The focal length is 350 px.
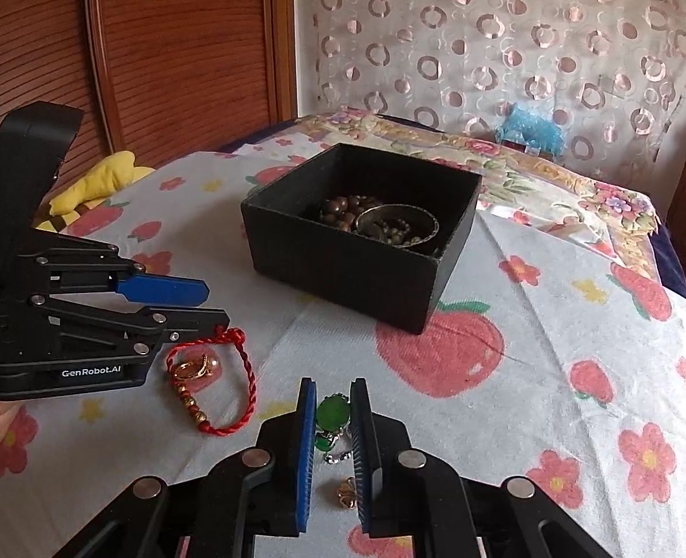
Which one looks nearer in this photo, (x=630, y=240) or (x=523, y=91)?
(x=630, y=240)

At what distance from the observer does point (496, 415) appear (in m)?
0.160

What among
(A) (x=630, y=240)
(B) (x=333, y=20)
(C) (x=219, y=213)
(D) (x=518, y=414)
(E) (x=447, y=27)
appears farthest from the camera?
(B) (x=333, y=20)

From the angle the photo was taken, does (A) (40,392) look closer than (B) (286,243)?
Yes

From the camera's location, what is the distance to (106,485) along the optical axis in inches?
4.88

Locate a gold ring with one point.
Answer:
(191, 369)

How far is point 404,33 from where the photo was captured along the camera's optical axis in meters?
1.633

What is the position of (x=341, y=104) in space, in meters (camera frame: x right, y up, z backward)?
(-0.005, 1.131, -2.087)

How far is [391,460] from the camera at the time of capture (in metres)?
0.078

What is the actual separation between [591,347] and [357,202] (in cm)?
21.1

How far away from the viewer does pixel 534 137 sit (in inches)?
62.46

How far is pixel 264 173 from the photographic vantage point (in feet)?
1.253

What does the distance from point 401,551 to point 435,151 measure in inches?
49.11

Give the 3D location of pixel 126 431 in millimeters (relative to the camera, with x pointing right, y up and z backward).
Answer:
(-116, -80, -149)

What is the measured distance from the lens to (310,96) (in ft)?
7.018

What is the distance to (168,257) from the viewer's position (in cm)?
26.4

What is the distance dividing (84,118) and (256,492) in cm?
98.0

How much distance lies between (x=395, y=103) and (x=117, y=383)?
2.173m
